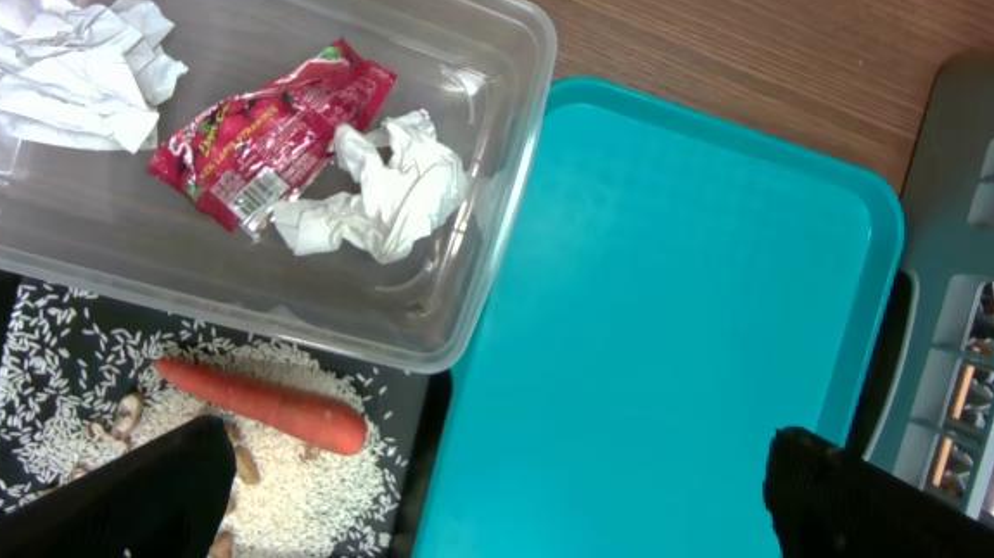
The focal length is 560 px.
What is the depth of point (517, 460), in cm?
38.6
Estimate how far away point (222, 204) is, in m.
0.32
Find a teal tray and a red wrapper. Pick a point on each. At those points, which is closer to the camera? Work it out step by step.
Teal tray: pixel (678, 325), depth ≈ 40.1 cm
Red wrapper: pixel (248, 154), depth ≈ 32.3 cm
Depths: 32.3 < 40.1
Closer to the camera: red wrapper
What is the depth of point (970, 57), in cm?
41.1
